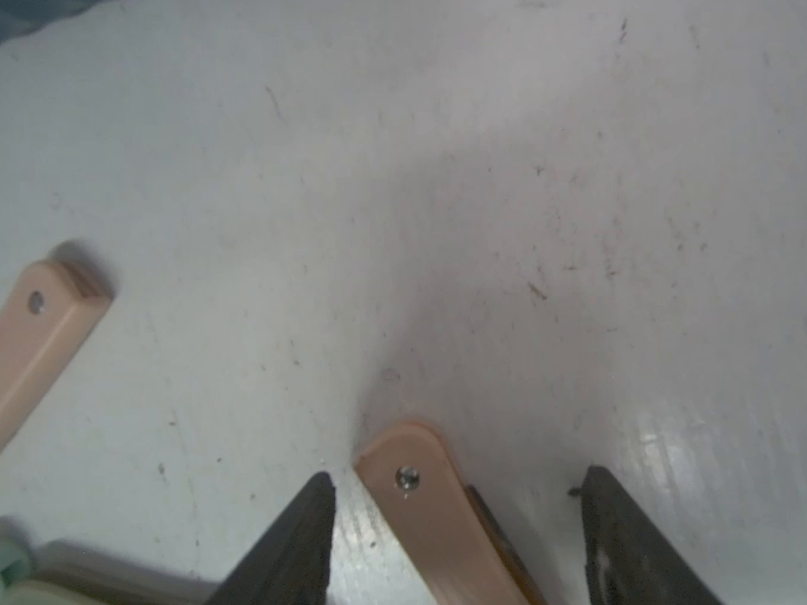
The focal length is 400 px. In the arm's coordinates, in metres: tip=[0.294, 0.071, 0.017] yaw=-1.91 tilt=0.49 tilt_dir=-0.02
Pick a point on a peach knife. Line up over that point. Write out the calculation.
Peach knife: pixel (431, 507)
Going straight down, the gripper lands at: (443, 493)
Gap right in the picture: about -0.002 m
Gap up in the picture: about -0.002 m
Picture right, in the arm's axes = (cos(yaw), sin(yaw)) = (cos(-1.91), sin(-1.91)) = (-0.333, -0.943)
Picture up, in the arm's axes = (-sin(yaw), cos(yaw)) = (0.943, -0.333)
Move = gap right * picture right + gap up * picture up = -0.002 * (-0.333, -0.943) + (-0.002) * (0.943, -0.333) = (-0.001, 0.003) m
New position = tip + move = (0.294, 0.071) + (-0.001, 0.003) = (0.293, 0.074) m
Distance to move = sqrt((-0.001)^2 + 0.003^2) = 0.003 m
Lined up before moving (within 0.02 m)? 0.003 < 0.02, so yes
